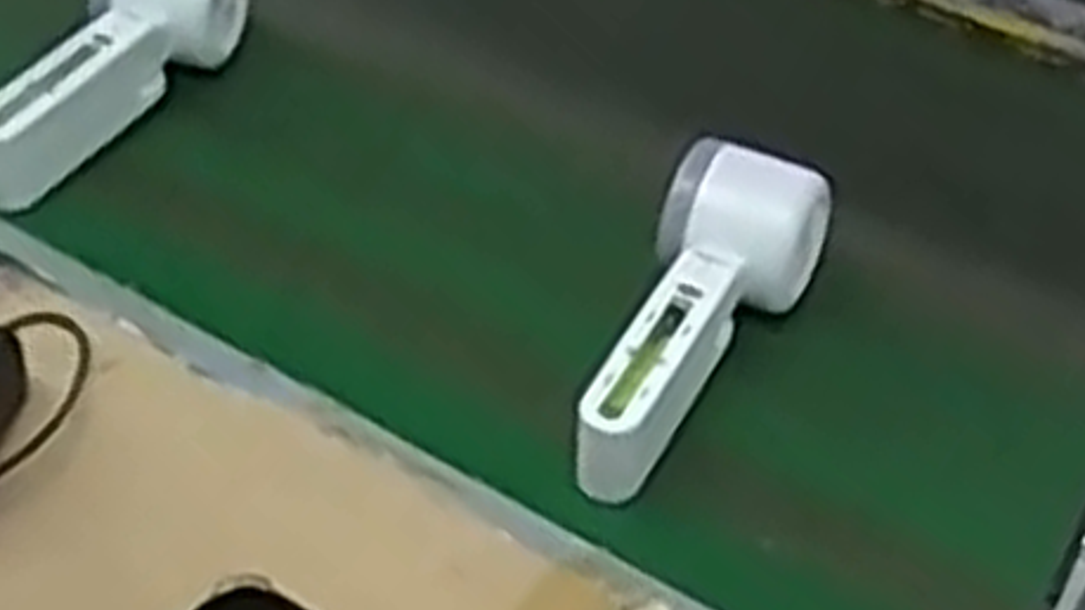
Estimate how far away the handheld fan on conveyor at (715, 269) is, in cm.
66.8
